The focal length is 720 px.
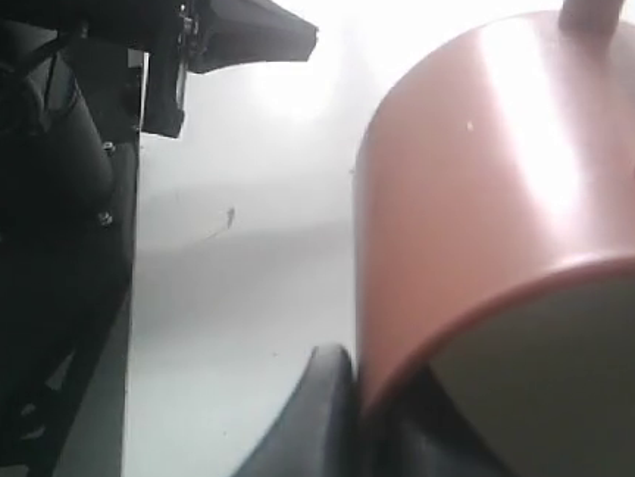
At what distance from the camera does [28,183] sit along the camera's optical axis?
0.436m

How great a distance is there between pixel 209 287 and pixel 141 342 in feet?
0.179

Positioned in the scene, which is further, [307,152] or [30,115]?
[307,152]

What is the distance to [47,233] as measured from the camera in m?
0.483

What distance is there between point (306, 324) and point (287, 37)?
0.585ft

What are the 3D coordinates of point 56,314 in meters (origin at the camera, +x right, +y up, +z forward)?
(-0.157, -0.045, 0.453)

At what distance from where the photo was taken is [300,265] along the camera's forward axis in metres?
0.491

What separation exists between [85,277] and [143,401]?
9.2 cm

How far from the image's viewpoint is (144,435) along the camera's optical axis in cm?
42.1

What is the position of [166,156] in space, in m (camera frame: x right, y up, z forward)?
(-0.117, 0.064, 0.568)

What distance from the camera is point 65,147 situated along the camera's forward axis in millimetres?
436

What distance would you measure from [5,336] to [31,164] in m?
0.102

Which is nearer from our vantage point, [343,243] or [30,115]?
[30,115]

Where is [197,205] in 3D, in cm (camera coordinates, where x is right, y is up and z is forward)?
(-8.7, 2.4, 53.3)

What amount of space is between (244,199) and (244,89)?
0.436ft

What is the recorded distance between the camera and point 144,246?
509 mm

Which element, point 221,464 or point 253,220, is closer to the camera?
point 221,464

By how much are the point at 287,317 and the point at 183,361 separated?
0.068 metres

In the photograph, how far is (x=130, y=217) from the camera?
20.47 inches

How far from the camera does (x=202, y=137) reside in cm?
58.1

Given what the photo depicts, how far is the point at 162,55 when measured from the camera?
35.5 cm
